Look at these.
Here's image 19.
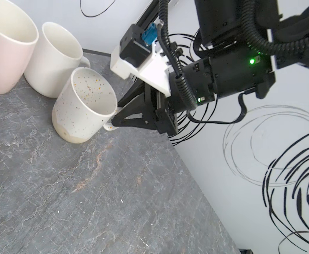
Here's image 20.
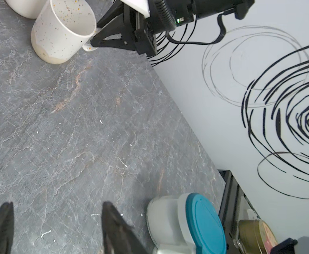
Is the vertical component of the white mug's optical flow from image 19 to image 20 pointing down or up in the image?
Up.
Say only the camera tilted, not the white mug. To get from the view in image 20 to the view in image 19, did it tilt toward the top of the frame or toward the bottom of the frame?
Toward the top of the frame.
